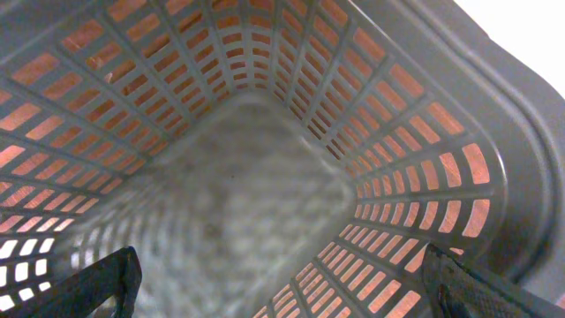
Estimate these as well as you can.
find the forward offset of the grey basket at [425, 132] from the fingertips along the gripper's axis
About 12.3 centimeters along the axis.
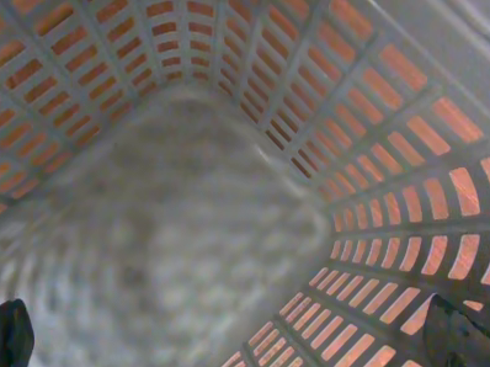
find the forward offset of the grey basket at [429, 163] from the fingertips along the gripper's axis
About 12.9 centimeters along the axis.
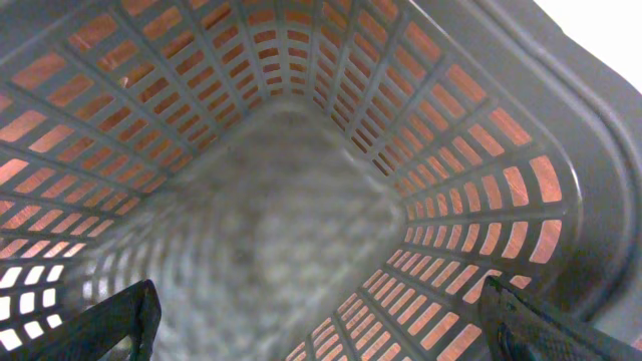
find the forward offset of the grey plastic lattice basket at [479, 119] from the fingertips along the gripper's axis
About 12.0 centimeters along the axis.
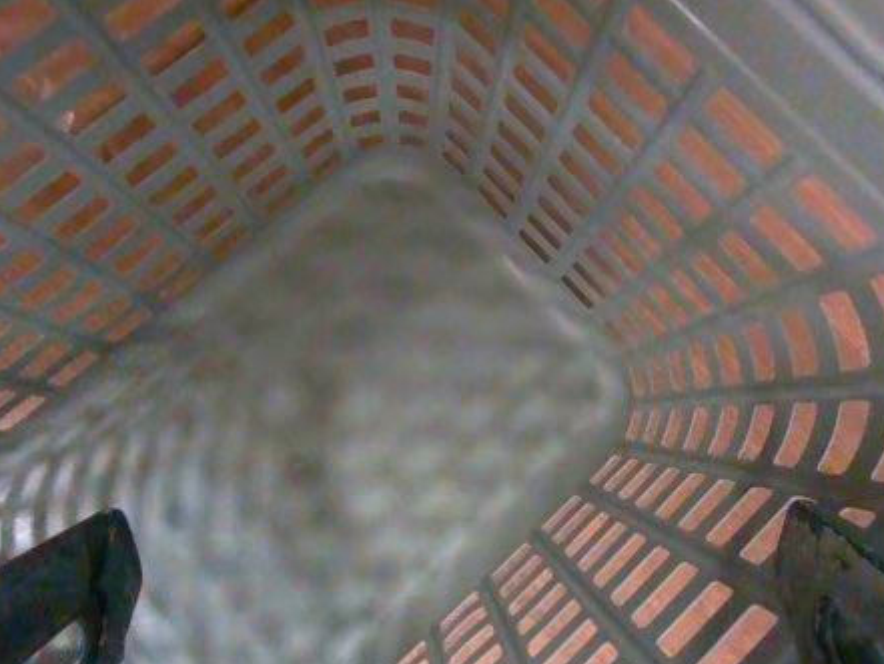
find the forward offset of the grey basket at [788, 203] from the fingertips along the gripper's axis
About 11.6 centimeters along the axis.
